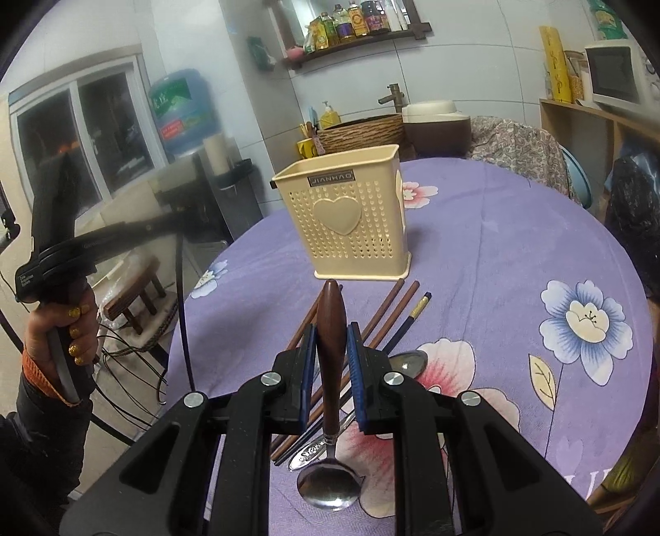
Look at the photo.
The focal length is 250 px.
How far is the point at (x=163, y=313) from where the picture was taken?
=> Close to 623 mm.
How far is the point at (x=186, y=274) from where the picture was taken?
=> Close to 1165 mm.
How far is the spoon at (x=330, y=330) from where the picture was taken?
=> Close to 113 mm.
